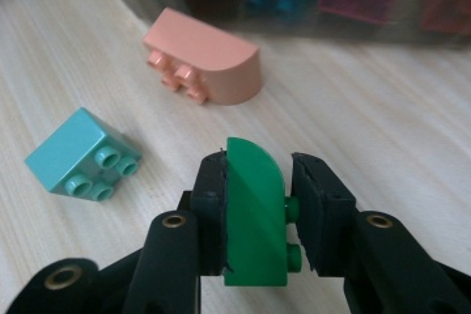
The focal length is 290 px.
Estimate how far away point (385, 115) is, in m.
0.13
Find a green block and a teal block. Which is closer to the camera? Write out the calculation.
Green block: at (255, 216), depth ≈ 8.9 cm
Teal block: at (83, 162), depth ≈ 11.2 cm
Compare the depths: 8.9 < 11.2
Closer: green block
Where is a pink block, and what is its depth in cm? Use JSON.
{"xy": [204, 58], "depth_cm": 11.5}
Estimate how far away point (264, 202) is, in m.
0.09
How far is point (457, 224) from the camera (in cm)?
11.5
